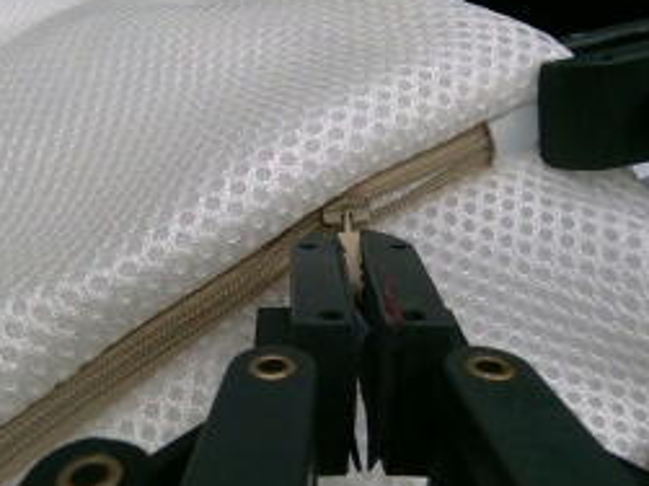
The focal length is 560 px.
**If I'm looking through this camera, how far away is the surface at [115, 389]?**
~3.9 inches

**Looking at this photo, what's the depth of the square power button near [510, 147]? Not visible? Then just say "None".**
None

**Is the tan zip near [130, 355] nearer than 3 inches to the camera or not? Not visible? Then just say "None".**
no

